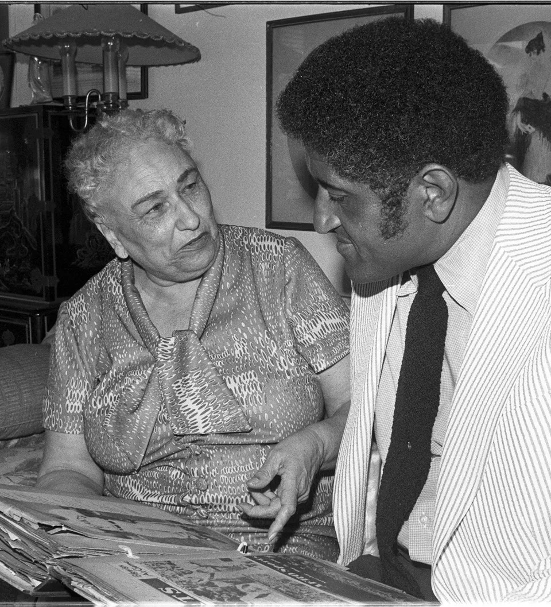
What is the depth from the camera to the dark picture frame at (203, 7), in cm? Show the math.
Edge pixels: (174, 5), (232, 3)
Real size across the view ≈ 24.0 cm
Apparent size = √((232 - 174)² + (5 - 3)²) = 58 px
Focal length ≈ 710 px
Distance from the camera = focal length × real size / apparent size = 710 × 24.0 / 58 = 293.8 cm
